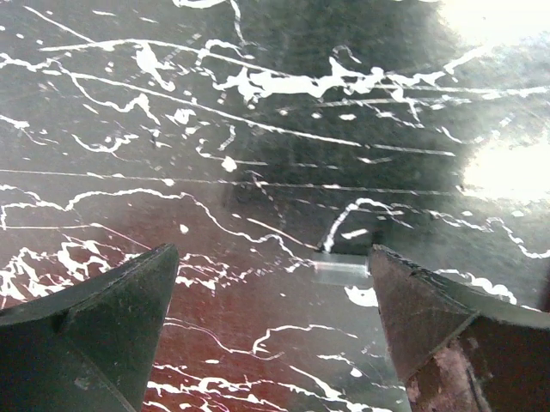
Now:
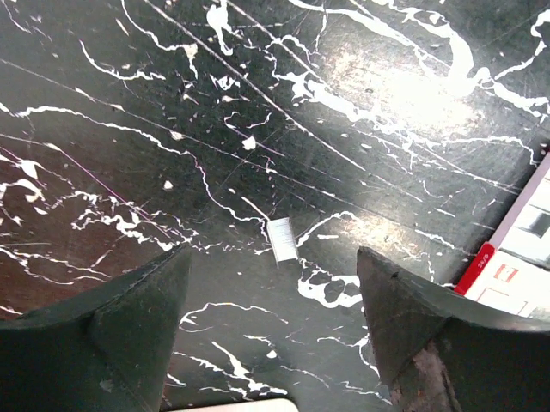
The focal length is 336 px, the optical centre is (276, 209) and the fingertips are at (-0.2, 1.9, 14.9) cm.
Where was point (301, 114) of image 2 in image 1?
[261, 114]
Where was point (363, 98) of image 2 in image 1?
[316, 65]
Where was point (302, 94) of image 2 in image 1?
[252, 94]
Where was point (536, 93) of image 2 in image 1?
out of view
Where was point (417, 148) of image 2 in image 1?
[413, 91]
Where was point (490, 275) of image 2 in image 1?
out of view
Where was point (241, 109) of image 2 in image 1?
[207, 134]
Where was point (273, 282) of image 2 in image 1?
[321, 297]
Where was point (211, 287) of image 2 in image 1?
[264, 313]
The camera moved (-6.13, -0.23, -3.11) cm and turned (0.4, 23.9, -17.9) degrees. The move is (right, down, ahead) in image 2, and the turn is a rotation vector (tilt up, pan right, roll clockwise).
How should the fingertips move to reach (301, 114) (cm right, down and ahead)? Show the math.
Match in image 1: (261, 114)
Lens distortion: small
Without the rotation = (261, 114) rotated by (-0.4, -23.9, 17.9) degrees = (146, 85)
Disparity in x = 146 − 301 = -155 px
Pixels from centre = 146 − 276 = -130 px
Depth = (focal length × move right − pixels from centre × move ahead) / disparity = (336 × (-6.13) − (-130) × (-3.11)) / (-155) = (-2059.68 − 404.3) / (-155) = -2463.98 / (-155) = 15.9 cm
Right of the camera = (x − centre x) × depth / focal length = (301 − 276) × 15.9 / 336 = 1.2 cm
Down from the camera = (y − centre y) × depth / focal length = (114 − 209) × 15.9 / 336 = -4.5 cm
Offset = (right, down, depth) − fingertips = (1.2, -4.5, 15.9) − (-0.2, 1.9, 14.9) = (1.4, -6.4, 1.0) cm
Between the fingers? no
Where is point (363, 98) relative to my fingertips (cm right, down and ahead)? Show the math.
Match in image 1: (316, 65)
Lens distortion: small
Without the rotation = (316, 65) rotated by (-0.4, -23.9, 17.9) degrees = (219, 64)
Disparity in x = 219 − 363 = -144 px
Pixels from centre = 219 − 276 = -57 px
Depth = (focal length × move right − pixels from centre × move ahead) / disparity = (336 × (-6.13) − (-57) × (-3.11)) / (-144) = (-2059.68 − 177.27) / (-144) = -2236.95 / (-144) = 15.5 cm
Right of the camera = (x − centre x) × depth / focal length = (363 − 276) × 15.5 / 336 = 4.0 cm
Down from the camera = (y − centre y) × depth / focal length = (98 − 209) × 15.5 / 336 = -5.1 cm
Offset = (right, down, depth) − fingertips = (4.0, -5.1, 15.5) − (-0.2, 1.9, 14.9) = (4.2, -7.0, 0.6) cm
Between the fingers? no
